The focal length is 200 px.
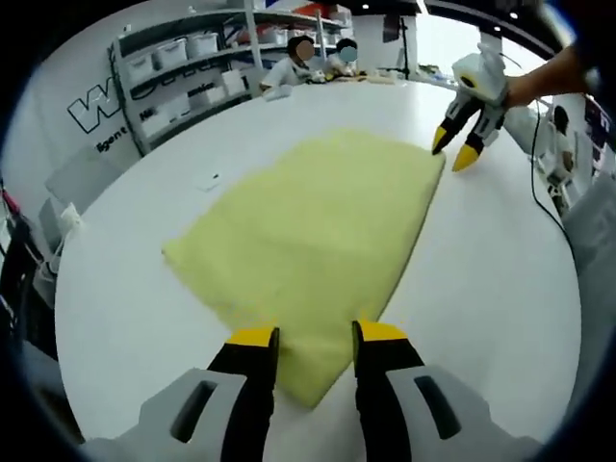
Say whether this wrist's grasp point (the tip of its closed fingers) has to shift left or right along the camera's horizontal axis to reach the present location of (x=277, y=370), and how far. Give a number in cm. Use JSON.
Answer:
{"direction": "left", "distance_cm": 1.9}

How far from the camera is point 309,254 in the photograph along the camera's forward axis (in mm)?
166

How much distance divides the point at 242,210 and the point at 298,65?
1.525 meters

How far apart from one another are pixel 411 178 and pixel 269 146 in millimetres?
250

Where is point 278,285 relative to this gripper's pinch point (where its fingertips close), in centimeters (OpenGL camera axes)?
(-2.3, 0.9, -2.5)

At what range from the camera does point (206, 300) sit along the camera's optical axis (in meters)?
0.148

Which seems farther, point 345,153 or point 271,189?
point 345,153

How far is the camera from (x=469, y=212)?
184 millimetres

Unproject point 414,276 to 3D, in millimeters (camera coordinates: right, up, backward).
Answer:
(81, -37, -145)

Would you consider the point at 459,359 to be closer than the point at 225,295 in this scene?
Yes

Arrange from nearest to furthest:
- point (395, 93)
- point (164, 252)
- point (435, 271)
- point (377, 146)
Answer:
point (435, 271), point (164, 252), point (377, 146), point (395, 93)

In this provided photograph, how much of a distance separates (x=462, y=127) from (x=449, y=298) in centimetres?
27.9

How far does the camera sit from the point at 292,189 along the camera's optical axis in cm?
23.6

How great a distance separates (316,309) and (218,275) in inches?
3.56

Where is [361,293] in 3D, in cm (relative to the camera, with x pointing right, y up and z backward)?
(3.5, -4.4, -13.6)

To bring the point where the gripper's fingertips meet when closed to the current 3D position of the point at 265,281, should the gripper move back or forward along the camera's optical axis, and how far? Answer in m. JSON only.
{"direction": "forward", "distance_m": 0.028}

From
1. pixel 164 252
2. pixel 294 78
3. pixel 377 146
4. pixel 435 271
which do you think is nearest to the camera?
pixel 435 271

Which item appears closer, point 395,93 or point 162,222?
point 162,222

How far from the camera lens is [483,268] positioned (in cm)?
13.6

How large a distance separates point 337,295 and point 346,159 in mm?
201

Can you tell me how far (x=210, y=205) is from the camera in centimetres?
24.1

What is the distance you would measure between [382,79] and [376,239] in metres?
1.438

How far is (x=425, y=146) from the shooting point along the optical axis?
29.7 cm

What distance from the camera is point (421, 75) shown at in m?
2.156

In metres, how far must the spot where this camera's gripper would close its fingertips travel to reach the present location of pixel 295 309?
0.013

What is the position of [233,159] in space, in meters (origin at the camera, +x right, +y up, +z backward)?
(-0.140, 0.127, -0.331)

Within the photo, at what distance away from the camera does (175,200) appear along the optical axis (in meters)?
0.266
